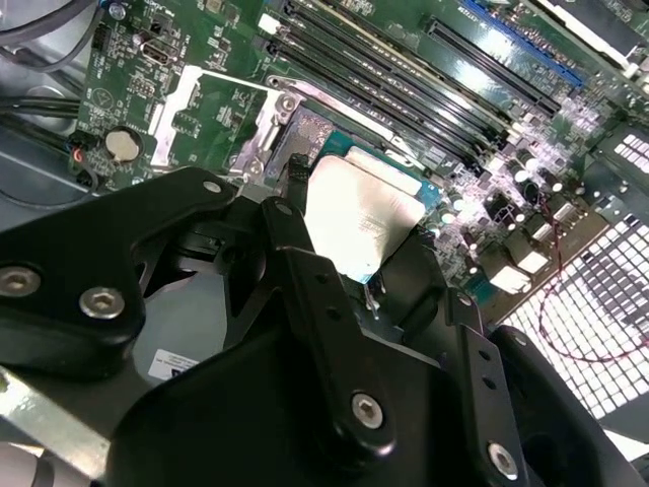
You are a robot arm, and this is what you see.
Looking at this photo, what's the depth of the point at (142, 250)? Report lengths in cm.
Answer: 8.0 centimeters
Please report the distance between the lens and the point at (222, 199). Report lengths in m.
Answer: 0.102 meters
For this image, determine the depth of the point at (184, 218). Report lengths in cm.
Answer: 9.0 centimeters
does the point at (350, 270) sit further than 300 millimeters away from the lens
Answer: no
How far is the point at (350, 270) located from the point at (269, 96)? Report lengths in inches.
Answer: 4.8 inches
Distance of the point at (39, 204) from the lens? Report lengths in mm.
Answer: 231 millimeters
